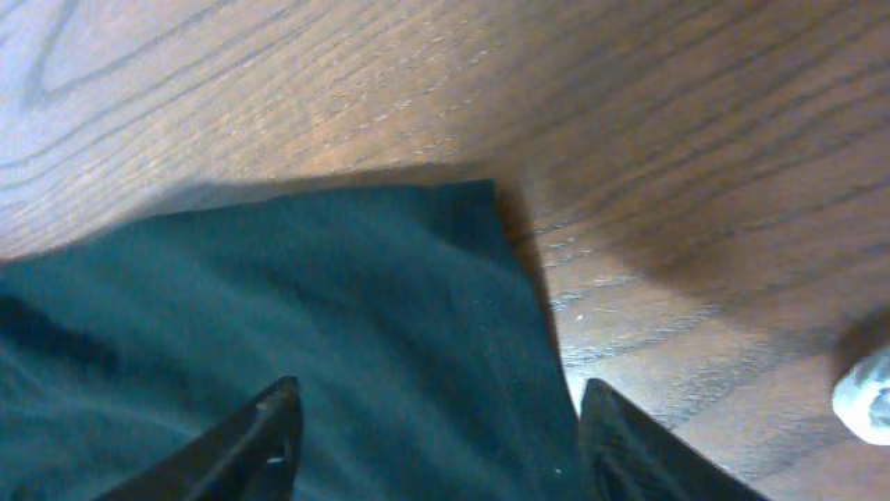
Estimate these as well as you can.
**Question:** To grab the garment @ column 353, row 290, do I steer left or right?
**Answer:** That's left.

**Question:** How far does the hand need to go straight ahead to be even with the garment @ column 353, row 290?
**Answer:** 7.2 cm more.

